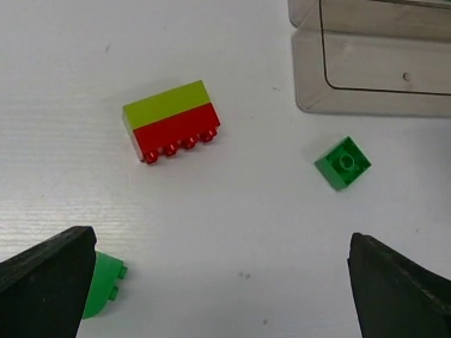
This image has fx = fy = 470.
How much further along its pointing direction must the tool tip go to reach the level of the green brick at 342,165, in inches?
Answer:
7.0 inches
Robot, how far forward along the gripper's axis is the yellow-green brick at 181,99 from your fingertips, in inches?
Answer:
7.5 inches
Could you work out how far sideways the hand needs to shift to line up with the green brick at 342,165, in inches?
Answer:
Right: 3.5 inches
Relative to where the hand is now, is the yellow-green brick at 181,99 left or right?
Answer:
Left
